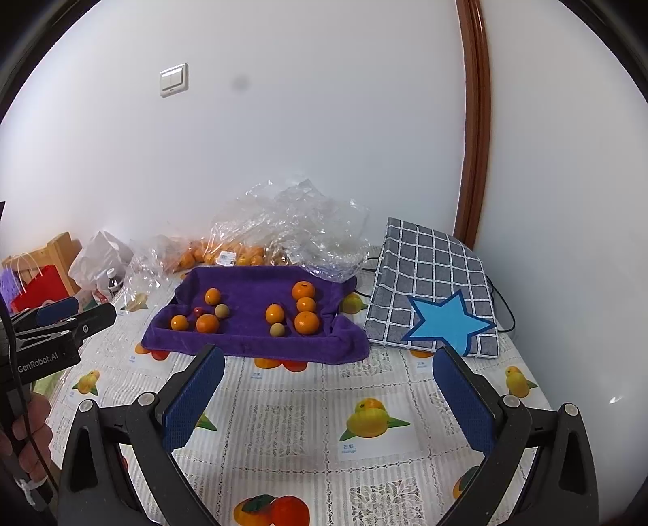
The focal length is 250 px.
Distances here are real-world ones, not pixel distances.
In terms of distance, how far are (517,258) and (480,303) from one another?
7.09 inches

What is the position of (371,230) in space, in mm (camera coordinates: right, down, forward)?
(121, -127, 690)

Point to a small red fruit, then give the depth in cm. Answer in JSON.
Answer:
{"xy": [197, 311], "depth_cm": 41.9}

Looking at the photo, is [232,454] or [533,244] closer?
[232,454]

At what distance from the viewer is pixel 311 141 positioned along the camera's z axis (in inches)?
21.88

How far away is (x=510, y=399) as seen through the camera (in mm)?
62

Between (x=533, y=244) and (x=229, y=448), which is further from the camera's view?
(x=533, y=244)

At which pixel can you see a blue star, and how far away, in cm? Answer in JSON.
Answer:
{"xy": [446, 320], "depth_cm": 39.2}

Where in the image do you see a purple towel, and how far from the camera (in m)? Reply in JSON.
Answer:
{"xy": [251, 344], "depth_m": 0.355}

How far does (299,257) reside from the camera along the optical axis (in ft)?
1.756

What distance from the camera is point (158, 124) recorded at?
0.479m

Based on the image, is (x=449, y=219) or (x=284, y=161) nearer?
(x=284, y=161)

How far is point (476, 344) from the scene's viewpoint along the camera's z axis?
33.8cm

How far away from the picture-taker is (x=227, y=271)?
0.522 meters

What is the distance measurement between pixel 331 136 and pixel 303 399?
57.1 centimetres

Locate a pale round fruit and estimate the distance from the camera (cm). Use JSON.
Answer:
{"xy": [222, 310], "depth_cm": 42.3}

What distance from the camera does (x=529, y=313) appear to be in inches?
16.25

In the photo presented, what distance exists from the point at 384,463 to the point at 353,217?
0.417 m

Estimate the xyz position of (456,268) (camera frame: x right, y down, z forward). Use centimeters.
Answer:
(27.0, -1.6, 48.3)

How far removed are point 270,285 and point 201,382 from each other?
1.450 feet

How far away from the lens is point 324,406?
0.296 m
